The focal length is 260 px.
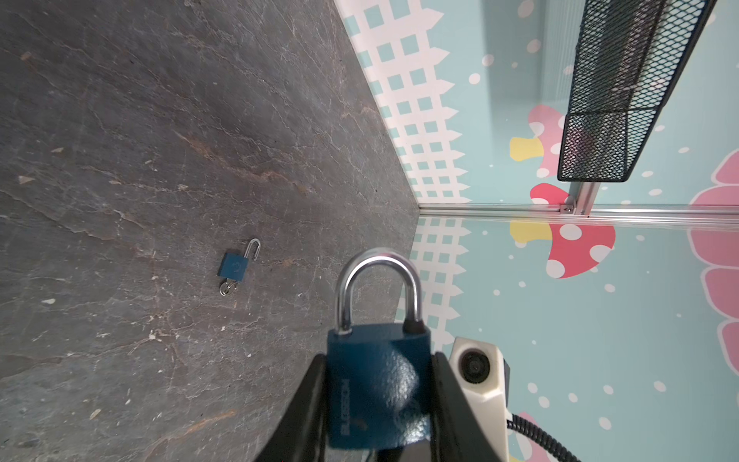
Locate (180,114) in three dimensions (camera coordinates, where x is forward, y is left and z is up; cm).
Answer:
(23.7, 17.9, 9.3)

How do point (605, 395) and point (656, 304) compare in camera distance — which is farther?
point (656, 304)

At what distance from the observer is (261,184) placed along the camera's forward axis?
1.039ft

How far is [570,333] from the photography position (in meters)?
0.57

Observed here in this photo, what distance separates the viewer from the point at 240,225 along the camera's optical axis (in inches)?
11.58

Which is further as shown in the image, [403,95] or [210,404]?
[403,95]

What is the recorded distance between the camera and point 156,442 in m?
0.23

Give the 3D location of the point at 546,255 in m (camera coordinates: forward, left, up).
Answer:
(0.674, -0.451, -0.078)

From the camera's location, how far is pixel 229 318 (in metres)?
0.29

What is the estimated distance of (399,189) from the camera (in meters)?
0.69

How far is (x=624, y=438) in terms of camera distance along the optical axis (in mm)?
463

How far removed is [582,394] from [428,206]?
1.852 feet

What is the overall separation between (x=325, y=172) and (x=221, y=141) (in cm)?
17.1

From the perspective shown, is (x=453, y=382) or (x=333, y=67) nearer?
(x=453, y=382)

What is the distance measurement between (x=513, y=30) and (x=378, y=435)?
1.793 ft

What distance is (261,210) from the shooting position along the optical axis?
31.8 centimetres

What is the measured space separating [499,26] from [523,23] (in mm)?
34

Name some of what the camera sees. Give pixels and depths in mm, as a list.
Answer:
- key (227, 289): 283 mm
- padlock (377, 388): 81 mm
